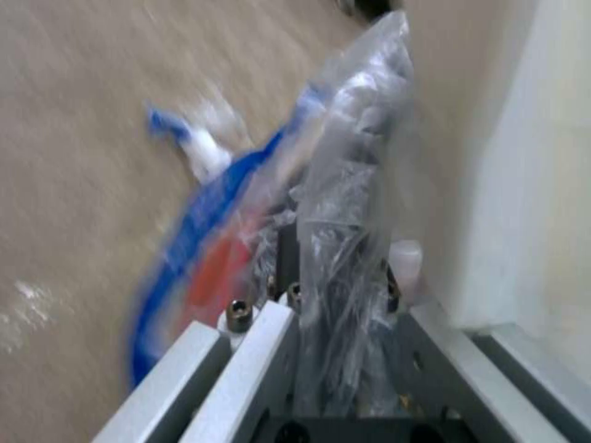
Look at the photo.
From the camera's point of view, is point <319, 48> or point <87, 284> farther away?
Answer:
point <319, 48>
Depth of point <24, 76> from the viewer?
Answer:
19.0 inches
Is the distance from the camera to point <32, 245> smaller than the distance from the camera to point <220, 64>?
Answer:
yes
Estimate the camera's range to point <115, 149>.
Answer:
19.8 inches
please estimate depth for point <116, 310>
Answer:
15.1 inches
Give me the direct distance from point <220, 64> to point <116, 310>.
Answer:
22.6 inches
